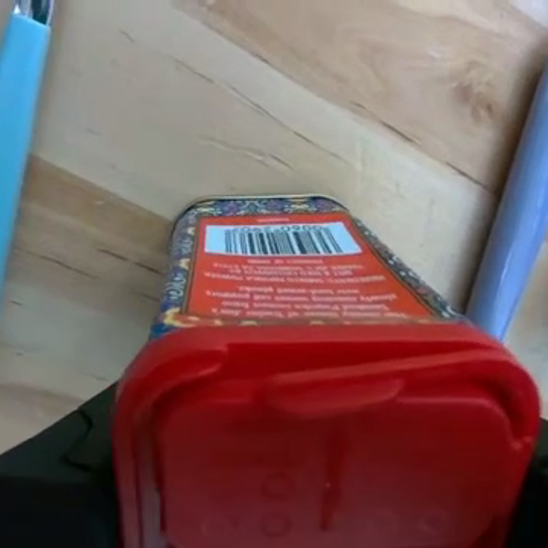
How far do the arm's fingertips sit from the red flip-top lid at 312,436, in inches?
2.2 in
